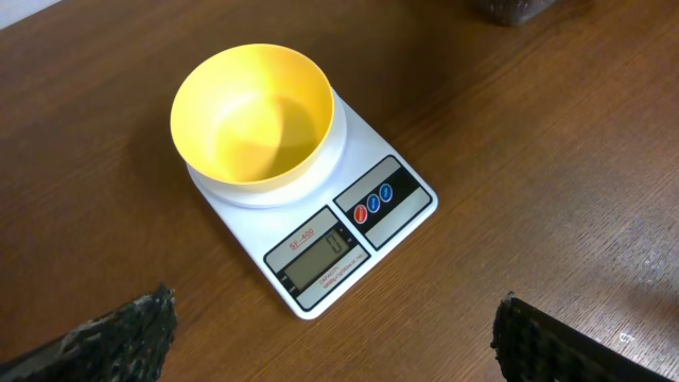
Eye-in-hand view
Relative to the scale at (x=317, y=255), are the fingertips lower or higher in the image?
In the image, the fingertips appear lower than the scale at (x=317, y=255).
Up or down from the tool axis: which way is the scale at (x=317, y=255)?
Shift down.
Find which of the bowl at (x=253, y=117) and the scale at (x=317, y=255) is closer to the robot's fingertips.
The scale is nearer.
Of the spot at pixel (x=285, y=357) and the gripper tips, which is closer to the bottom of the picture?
The spot at pixel (x=285, y=357) is nearer the bottom of the picture than the gripper tips.
